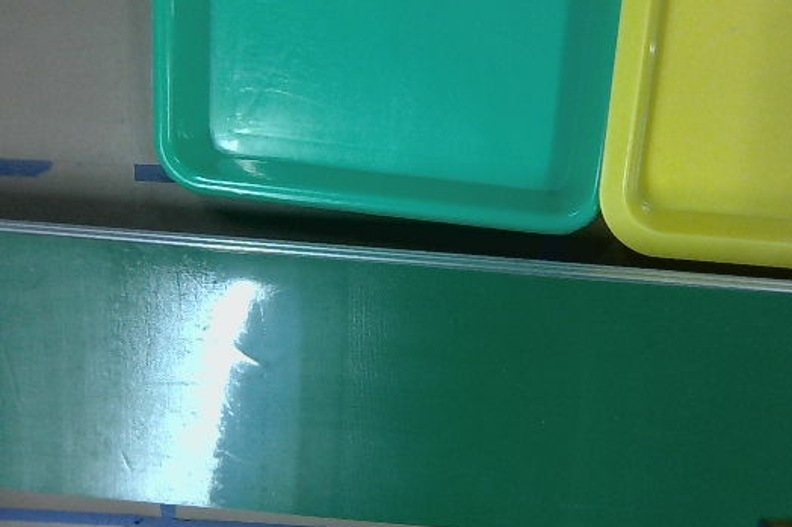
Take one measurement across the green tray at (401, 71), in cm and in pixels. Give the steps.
Physical span ≈ 24.4 cm
Edges: (156, 78), (609, 78)
Span in pixels = 609 - 156 = 453 px
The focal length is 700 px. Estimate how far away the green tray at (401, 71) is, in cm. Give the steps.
Distance from the camera = focal length · physical span / span in pixels = 700 · 24.4 / 453 = 37.7 cm
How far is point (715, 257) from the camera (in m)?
0.384
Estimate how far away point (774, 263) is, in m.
0.384
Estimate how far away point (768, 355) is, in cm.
35.6
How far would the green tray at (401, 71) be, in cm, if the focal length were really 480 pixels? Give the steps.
Distance from the camera = focal length · physical span / span in pixels = 480 · 24.4 / 453 = 25.9 cm
